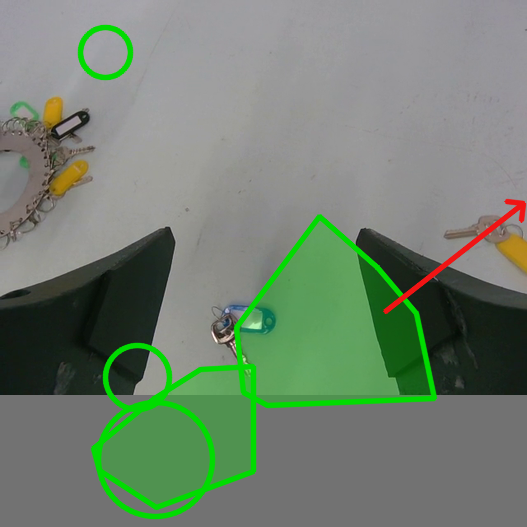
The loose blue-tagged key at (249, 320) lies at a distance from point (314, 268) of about 74 millimetres.
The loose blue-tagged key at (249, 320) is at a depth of 287 millimetres.
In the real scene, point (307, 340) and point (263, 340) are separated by 39 millimetres, point to point.
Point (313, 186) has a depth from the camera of 326 millimetres.
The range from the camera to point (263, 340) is 281 millimetres.
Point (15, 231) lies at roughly 348 millimetres from the camera.
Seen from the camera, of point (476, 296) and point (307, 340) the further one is point (307, 340).
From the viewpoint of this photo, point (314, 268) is 297 millimetres away.
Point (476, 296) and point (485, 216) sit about 270 millimetres from each other.
